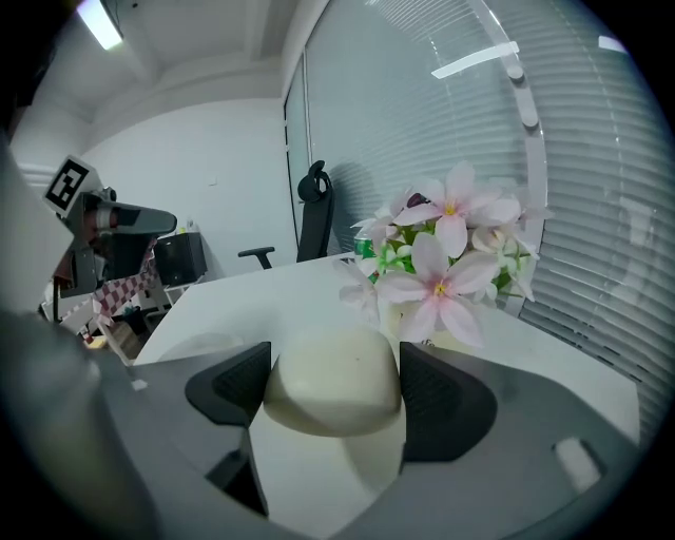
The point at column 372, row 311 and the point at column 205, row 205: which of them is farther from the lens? The point at column 205, row 205
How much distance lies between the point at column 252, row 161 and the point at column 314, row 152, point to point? Approx. 1119 mm
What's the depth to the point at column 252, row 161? Approx. 1502 mm
